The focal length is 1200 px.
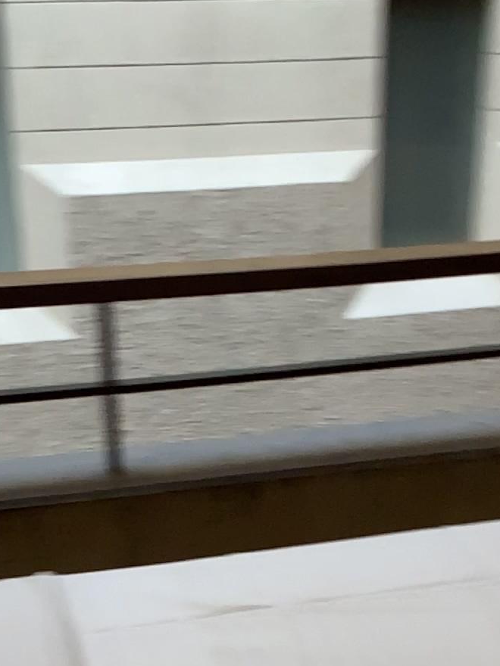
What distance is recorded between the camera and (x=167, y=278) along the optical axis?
99.6 inches

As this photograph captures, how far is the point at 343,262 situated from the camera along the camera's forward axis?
2.64m

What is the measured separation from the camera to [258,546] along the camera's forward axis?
252 centimetres

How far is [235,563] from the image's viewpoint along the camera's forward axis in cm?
167

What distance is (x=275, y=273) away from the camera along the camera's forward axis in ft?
8.46

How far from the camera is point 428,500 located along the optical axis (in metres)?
2.67

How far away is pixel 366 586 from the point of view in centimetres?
160
